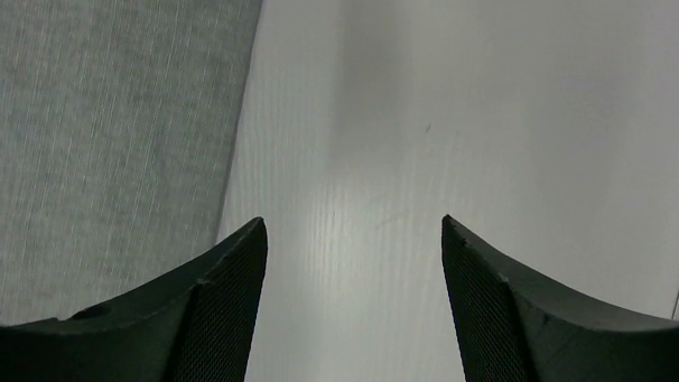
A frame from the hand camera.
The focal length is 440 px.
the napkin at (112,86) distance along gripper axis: 70mm
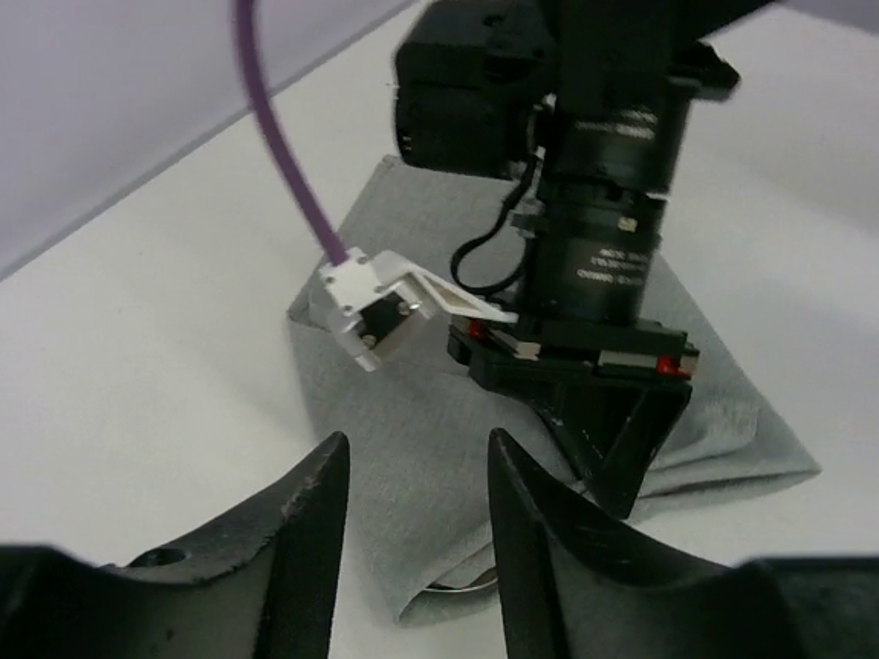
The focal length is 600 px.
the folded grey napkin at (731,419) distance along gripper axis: 95mm
